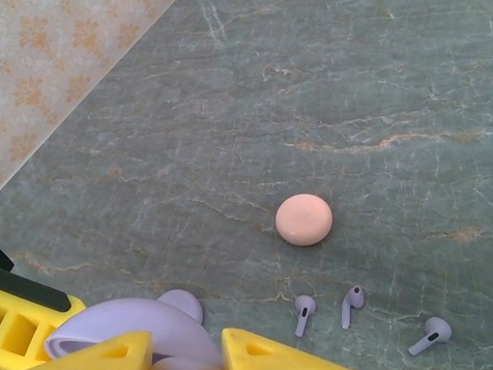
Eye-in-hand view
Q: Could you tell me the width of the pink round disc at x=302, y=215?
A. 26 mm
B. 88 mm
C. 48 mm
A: C
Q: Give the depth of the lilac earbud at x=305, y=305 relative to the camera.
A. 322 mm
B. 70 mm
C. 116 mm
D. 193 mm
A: A
